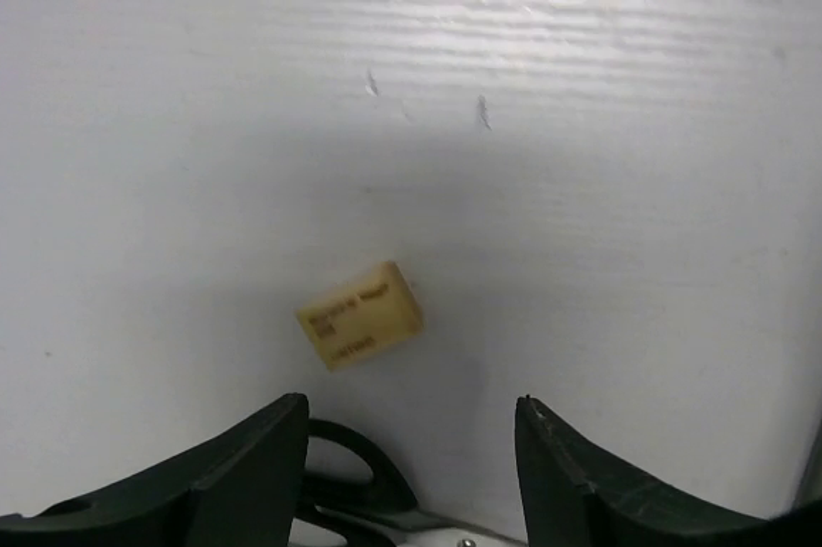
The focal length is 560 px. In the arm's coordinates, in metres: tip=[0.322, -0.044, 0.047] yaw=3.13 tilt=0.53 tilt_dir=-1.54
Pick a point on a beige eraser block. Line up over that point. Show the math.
Beige eraser block: at (371, 313)
Going straight down, the gripper lands at: (415, 357)
Error right in the image ~ -0.012 m
Error up in the image ~ 0.019 m
Image right, in the arm's axes = (cos(yaw), sin(yaw)) = (cos(3.13), sin(3.13)) = (-1.000, 0.012)
Image up, in the arm's axes = (-sin(yaw), cos(yaw)) = (-0.012, -1.000)
Move = error right * image right + error up * image up = -0.012 * (-1.000, 0.012) + 0.019 * (-0.012, -1.000) = (0.012, -0.019) m
Goal = tip + move = (0.322, -0.044) + (0.012, -0.019) = (0.334, -0.063) m
Distance to move = sqrt(0.012**2 + (-0.019)**2) = 0.022 m
Lined up already (within 0.02 m)? 0.022 >= 0.02, so no
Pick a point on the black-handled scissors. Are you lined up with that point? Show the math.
Black-handled scissors: at (377, 517)
Going straight down, the gripper lands at: (415, 357)
Error right in the image ~ -0.014 m
Error up in the image ~ -0.063 m
Image right, in the arm's axes = (cos(yaw), sin(yaw)) = (cos(3.13), sin(3.13)) = (-1.000, 0.012)
Image up, in the arm's axes = (-sin(yaw), cos(yaw)) = (-0.012, -1.000)
Move = error right * image right + error up * image up = -0.014 * (-1.000, 0.012) + (-0.063) * (-0.012, -1.000) = (0.015, 0.063) m
Goal = tip + move = (0.322, -0.044) + (0.015, 0.063) = (0.337, 0.019) m
Distance to move = sqrt(0.015**2 + 0.063**2) = 0.065 m
Lined up (within 0.02 m)? 0.065 >= 0.02, so no
